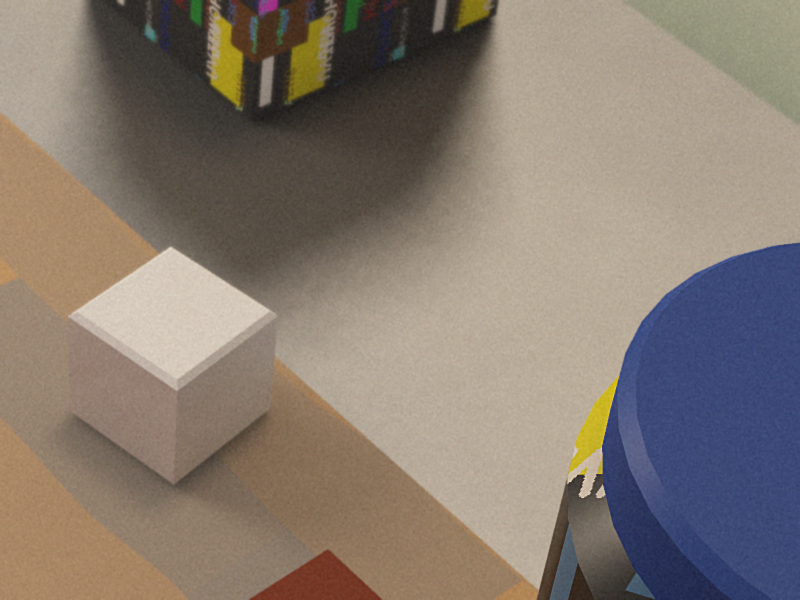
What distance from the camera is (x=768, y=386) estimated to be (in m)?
0.244

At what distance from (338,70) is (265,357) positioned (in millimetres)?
133

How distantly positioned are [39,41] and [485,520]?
7.96 inches

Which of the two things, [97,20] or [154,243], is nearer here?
[154,243]

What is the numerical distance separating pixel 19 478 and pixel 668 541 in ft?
0.681

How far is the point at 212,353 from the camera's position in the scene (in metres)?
0.389

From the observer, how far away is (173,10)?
1.673 ft

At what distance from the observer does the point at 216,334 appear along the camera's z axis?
394 millimetres

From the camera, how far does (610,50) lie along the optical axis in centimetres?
54.7

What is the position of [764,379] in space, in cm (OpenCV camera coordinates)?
(4.8, 1.0, 24.5)

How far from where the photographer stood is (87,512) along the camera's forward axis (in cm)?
39.5

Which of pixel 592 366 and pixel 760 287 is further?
pixel 592 366

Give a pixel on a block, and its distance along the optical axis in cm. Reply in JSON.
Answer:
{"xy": [171, 363], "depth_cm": 38.6}

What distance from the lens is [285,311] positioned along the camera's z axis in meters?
0.451

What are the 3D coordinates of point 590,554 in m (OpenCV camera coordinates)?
(0.025, 0.033, 0.244)

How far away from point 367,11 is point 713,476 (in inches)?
11.80

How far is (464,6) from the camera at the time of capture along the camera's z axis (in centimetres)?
53.9

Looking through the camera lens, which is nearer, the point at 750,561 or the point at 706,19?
the point at 750,561
